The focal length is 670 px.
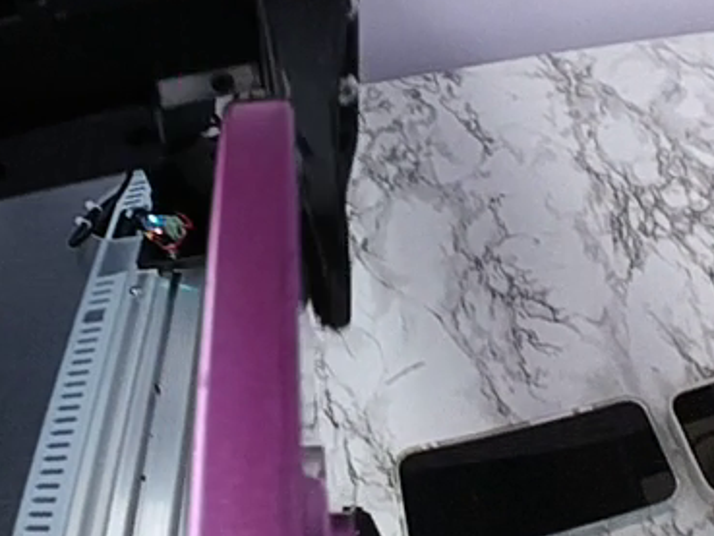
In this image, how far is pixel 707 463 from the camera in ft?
1.060

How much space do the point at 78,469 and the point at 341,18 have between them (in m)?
0.377

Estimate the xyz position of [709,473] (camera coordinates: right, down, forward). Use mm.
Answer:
(192, 113, 319)

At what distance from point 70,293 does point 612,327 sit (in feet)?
1.409

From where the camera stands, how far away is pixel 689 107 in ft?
1.961

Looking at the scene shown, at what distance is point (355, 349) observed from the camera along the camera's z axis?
44.5cm

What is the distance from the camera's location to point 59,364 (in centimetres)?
47.4

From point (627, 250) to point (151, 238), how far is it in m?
0.384

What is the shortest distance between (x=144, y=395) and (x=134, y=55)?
1.136 ft

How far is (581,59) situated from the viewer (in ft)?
2.302

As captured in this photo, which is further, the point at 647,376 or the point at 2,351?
the point at 2,351

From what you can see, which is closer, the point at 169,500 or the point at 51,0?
the point at 51,0

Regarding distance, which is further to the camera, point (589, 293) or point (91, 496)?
point (589, 293)

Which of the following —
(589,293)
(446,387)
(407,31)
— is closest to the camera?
(446,387)

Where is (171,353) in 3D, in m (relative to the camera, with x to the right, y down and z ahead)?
(-0.133, 0.063, 0.468)

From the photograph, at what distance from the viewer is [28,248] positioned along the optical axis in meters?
0.597

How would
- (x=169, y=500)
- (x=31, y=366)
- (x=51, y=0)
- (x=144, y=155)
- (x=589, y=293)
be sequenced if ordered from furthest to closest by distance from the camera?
(x=31, y=366) > (x=589, y=293) > (x=169, y=500) > (x=144, y=155) > (x=51, y=0)

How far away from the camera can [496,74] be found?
0.705 metres

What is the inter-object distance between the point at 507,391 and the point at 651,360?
0.095 metres

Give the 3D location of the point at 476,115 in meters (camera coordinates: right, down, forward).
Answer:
(0.121, -0.150, 0.645)

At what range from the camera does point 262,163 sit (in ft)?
0.223

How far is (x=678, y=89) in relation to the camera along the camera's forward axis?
2.051 feet

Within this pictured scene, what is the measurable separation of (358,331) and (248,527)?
0.411 m
